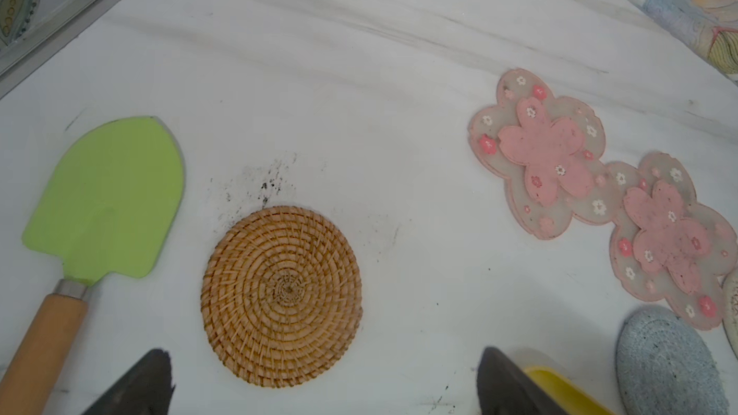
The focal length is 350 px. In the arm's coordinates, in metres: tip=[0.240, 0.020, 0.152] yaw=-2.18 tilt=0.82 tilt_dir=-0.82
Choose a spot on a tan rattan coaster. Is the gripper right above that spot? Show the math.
Tan rattan coaster: pixel (282, 296)
Where the gripper would land: (272, 331)
Offset right in the picture ≈ 0.006 m
Offset up in the picture ≈ 0.020 m
Picture right, in the arm's axes = (cos(yaw), sin(yaw)) = (cos(-2.18), sin(-2.18)) = (-0.572, -0.820)
Picture up, in the arm's axes = (-sin(yaw), cos(yaw)) = (0.820, -0.572)
Move = offset right × picture right + offset up × picture up = 0.006 × (-0.572, -0.820) + 0.020 × (0.820, -0.572) = (0.013, -0.016) m
New position = tip + move = (0.240, 0.020) + (0.013, -0.016) = (0.253, 0.004) m
Length of the move = √(0.013² + (-0.016)²) = 0.021 m
Lined up (within 0.02 m)? 0.021 ≥ 0.02, so no
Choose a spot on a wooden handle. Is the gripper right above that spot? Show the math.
Wooden handle: pixel (34, 374)
Where the gripper would land: (272, 331)
Offset right in the picture ≈ -0.118 m
Offset up in the picture ≈ -0.014 m
Picture right, in the arm's axes = (cos(yaw), sin(yaw)) = (cos(-2.18), sin(-2.18)) = (-0.572, -0.820)
Picture up, in the arm's axes = (-sin(yaw), cos(yaw)) = (0.820, -0.572)
Move = offset right × picture right + offset up × picture up = -0.118 × (-0.572, -0.820) + (-0.014) × (0.820, -0.572) = (0.056, 0.105) m
New position = tip + move = (0.240, 0.020) + (0.056, 0.105) = (0.296, 0.125) m
Length of the move = √(0.056² + 0.105²) = 0.119 m
Lined up (within 0.02 m)? 0.119 ≥ 0.02, so no
